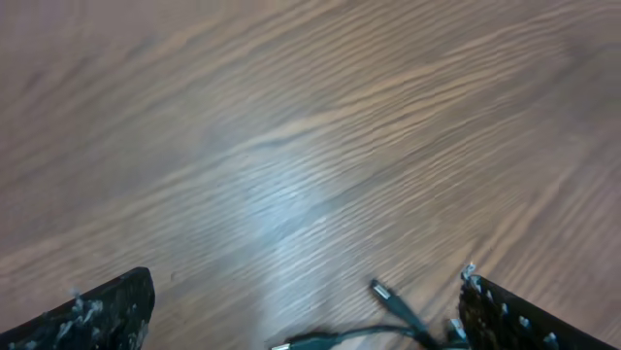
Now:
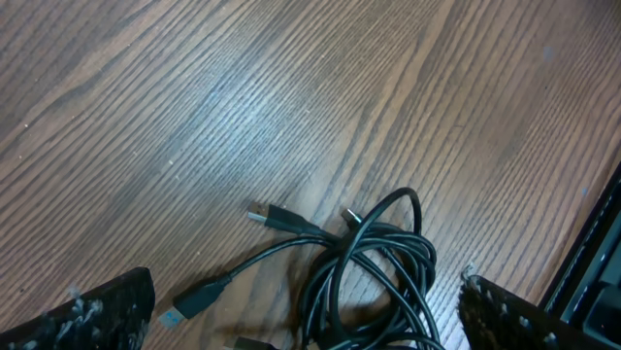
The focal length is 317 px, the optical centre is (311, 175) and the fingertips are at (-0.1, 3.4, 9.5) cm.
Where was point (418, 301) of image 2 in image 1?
out of view
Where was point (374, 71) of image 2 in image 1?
[494, 210]
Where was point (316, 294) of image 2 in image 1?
out of view
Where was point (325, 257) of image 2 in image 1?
out of view
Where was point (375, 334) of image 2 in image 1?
out of view
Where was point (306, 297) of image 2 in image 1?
out of view
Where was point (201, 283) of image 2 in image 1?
[311, 334]
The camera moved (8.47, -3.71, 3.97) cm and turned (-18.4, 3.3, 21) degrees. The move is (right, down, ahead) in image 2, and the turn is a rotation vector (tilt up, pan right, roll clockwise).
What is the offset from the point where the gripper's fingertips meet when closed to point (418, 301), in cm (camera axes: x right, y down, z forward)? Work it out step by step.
Match in image 1: out of view, so can't triangulate
Depth ~ 20.8 cm
Right of the camera ~ 7.1 cm
Down from the camera ~ 8.4 cm
From the fingertips = (right, down, depth) - fingertips = (7.1, 8.4, 20.8) - (-0.1, 3.4, 9.5) = (7.2, 5.0, 11.3) cm
Would closing now pinch that exact spot? no
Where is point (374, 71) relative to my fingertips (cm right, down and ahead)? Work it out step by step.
Match in image 1: (494, 210)
Lens distortion: small
Without the rotation = (494, 210) rotated by (18.4, -3.3, -21) degrees = (461, 43)
Disparity in x = 461 - 374 = 87 px
Pixels from centre = 461 - 311 = 150 px
Depth = (focal length * move right - pixels from centre * move ahead) / disparity = (317 * 8.47 - 150 * 3.97) / 87 = (2684.99 - 595.5) / 87 = 2089.49 / 87 = 24.0 cm
Right of the camera = (x - centre x) * depth / focal length = (374 - 311) * 24.0 / 317 = 4.8 cm
Down from the camera = (y - centre y) * depth / focal length = (71 - 175) * 24.0 / 317 = -7.9 cm
From the fingertips = (right, down, depth) - fingertips = (4.8, -7.9, 24.0) - (-0.1, 3.4, 9.5) = (4.9, -11.3, 14.5) cm
Would closing now pinch that exact spot? no
